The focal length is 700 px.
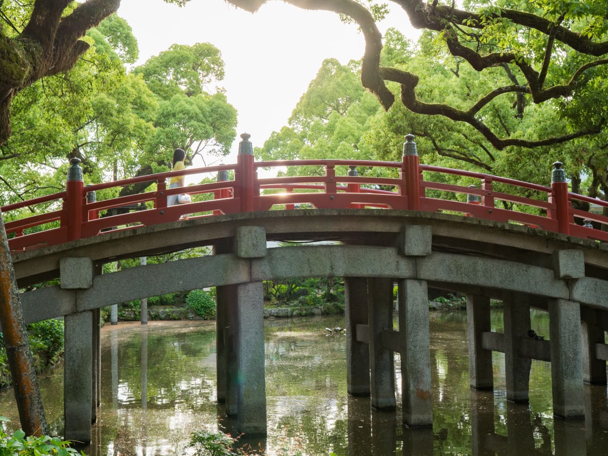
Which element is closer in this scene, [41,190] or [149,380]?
[149,380]

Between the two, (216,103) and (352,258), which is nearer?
(352,258)

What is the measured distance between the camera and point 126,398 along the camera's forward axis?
14.0 m

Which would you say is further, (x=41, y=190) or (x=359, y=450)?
(x=41, y=190)

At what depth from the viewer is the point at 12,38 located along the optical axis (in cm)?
997

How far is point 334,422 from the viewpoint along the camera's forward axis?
11667mm

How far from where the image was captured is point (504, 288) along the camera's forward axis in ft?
38.2

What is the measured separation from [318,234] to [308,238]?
24.3 inches

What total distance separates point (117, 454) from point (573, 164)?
13699 mm

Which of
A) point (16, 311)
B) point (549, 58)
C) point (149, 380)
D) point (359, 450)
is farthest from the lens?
point (149, 380)

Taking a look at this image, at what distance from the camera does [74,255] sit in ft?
32.5

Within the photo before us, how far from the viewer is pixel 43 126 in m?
15.7

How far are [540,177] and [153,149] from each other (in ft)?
54.2

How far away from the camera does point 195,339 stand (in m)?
24.4

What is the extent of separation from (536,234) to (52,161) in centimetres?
1558

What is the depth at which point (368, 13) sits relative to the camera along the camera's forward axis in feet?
36.3

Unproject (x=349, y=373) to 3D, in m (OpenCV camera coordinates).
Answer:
(0.89, 2.93, 14.25)

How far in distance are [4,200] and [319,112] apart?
25299 millimetres

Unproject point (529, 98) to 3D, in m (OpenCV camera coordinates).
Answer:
(6.56, -3.80, 20.71)

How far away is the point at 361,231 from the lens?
11468 millimetres

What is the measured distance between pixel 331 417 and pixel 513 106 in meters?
12.3

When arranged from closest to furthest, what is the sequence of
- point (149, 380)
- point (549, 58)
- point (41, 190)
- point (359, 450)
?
point (359, 450) < point (549, 58) < point (149, 380) < point (41, 190)

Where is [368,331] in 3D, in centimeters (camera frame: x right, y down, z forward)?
(120, 195, 1333)
